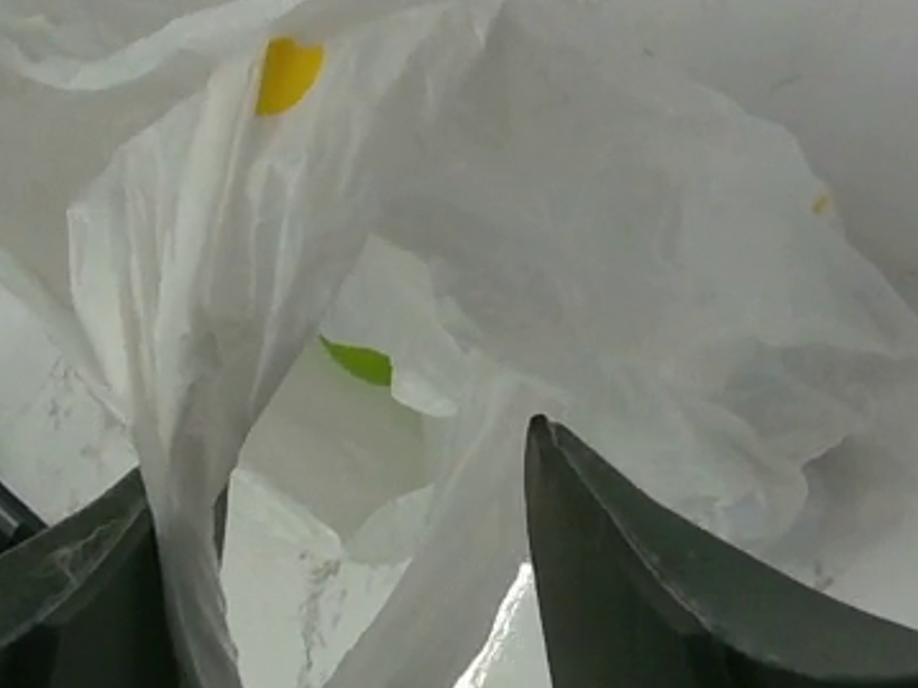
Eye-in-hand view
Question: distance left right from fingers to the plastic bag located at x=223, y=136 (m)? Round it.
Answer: Left by 0.02 m

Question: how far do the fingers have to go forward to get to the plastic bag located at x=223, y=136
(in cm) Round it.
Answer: 3 cm

